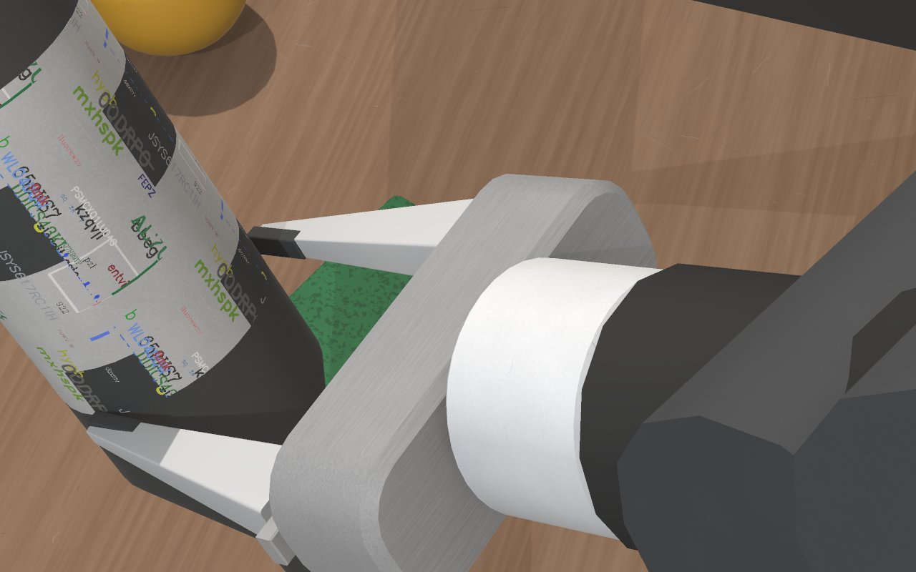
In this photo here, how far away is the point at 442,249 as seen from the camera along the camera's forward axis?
0.545 meters

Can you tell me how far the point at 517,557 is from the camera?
2.650 ft

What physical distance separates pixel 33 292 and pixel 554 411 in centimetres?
17.6

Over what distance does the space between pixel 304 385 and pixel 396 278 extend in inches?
9.04

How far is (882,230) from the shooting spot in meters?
0.442

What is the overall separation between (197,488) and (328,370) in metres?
0.270

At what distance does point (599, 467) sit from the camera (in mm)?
465

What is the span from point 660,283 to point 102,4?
1.732 feet

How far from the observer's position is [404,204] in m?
0.875

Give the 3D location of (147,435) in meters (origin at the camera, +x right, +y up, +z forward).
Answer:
(-0.090, -0.043, 0.578)

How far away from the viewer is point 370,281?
0.848 m

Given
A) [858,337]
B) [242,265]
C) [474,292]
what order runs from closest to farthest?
[858,337]
[474,292]
[242,265]

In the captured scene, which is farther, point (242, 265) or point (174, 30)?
point (174, 30)

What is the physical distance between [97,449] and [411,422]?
1.208 ft

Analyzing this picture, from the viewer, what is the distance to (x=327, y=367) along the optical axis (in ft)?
2.690

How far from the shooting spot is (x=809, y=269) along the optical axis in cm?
44.9

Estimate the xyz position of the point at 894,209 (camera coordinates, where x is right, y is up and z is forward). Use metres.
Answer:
(0.098, 0.017, 0.451)

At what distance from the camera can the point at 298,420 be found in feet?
2.040

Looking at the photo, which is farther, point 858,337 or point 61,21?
point 61,21

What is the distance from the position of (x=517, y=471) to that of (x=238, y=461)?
0.304ft

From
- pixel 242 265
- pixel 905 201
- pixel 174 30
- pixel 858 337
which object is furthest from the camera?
pixel 174 30

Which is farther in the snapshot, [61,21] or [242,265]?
[242,265]

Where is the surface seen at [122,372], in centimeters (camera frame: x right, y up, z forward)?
(-9.9, -2.6, 58.9)
